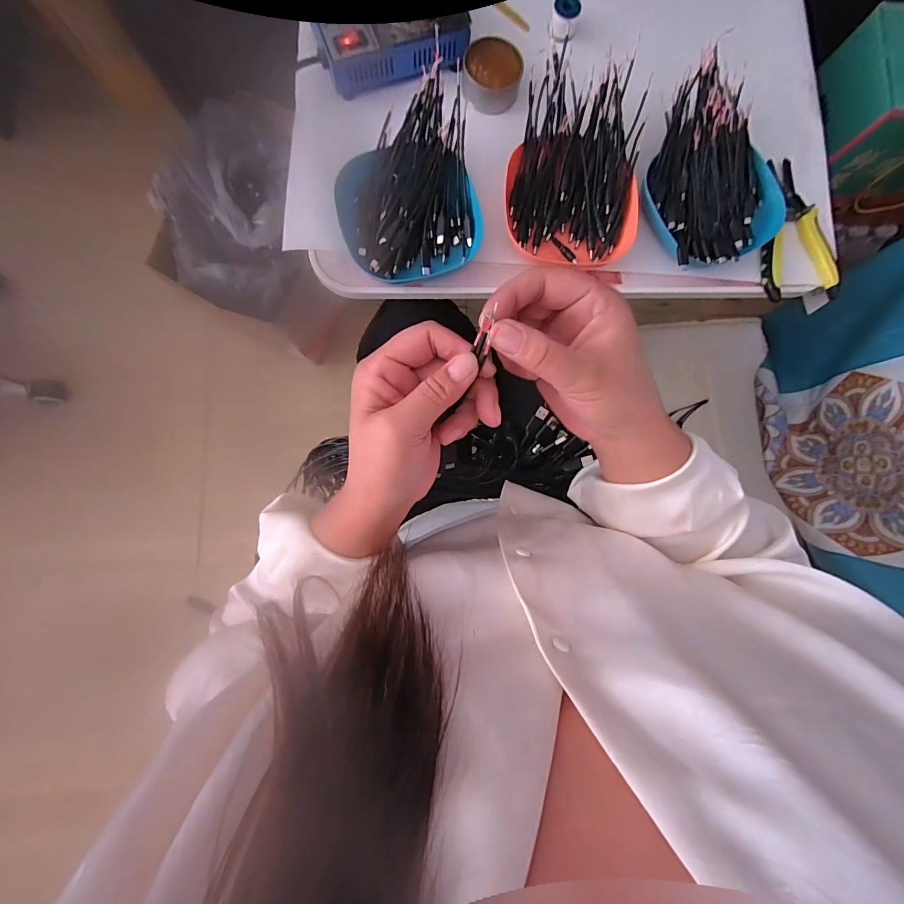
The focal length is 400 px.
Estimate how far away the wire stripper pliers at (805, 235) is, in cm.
44.0
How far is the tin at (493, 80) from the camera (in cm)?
42.5
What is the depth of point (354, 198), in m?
0.390
